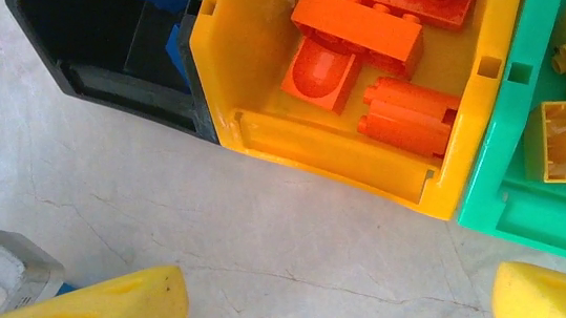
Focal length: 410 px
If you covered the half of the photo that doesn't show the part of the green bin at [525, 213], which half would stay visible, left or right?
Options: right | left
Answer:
right
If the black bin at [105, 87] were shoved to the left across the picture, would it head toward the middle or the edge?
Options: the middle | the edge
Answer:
the edge
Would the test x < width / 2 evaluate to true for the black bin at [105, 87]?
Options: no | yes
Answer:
yes
